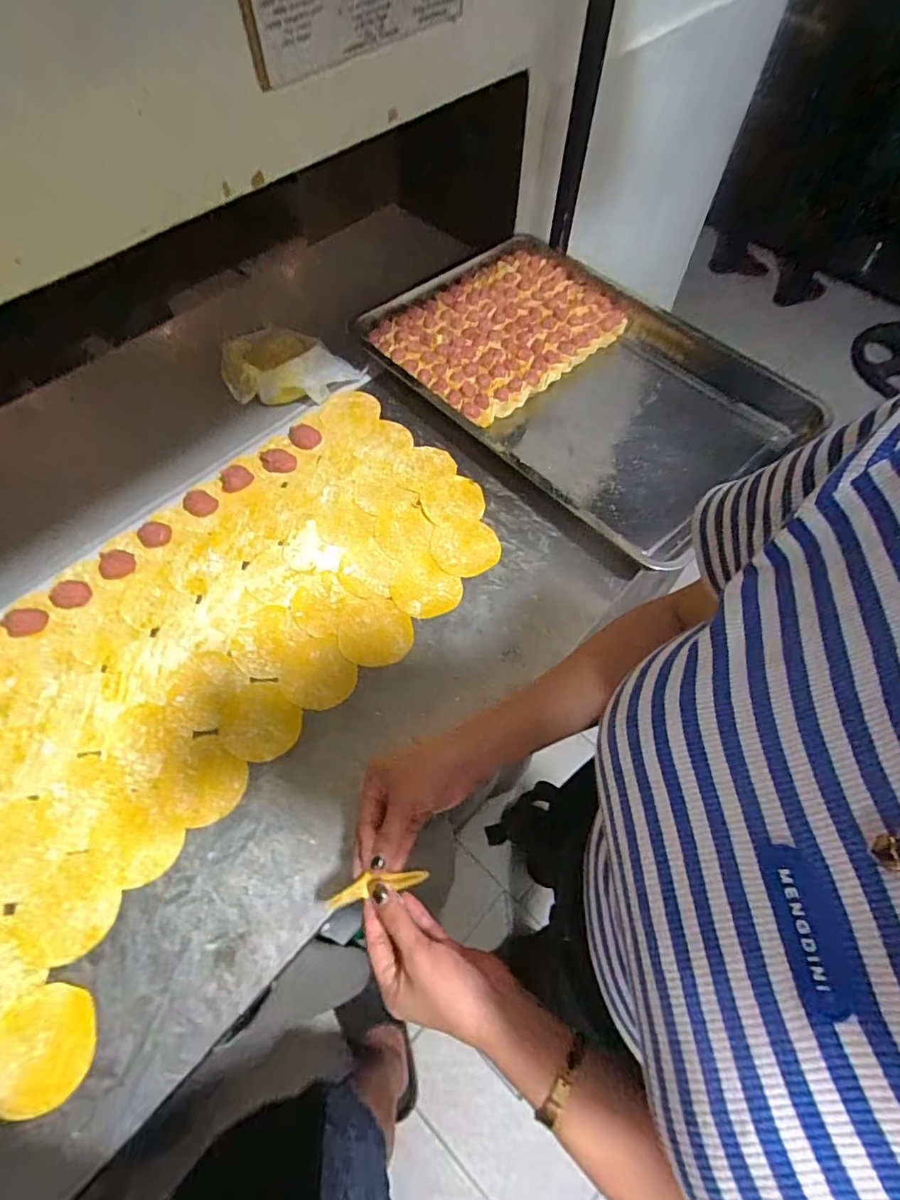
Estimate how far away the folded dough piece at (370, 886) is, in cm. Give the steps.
Edge pixels: (326, 902), (429, 873)
Physical span ≈ 8.2 cm
Span in the image = √((429 − 326)² + (902 − 873)²) = 107 px
Focal length ≈ 550 px
Depth = focal length × physical span ÷ span in the image = 550 × 8.2 ÷ 107 = 42.1 cm
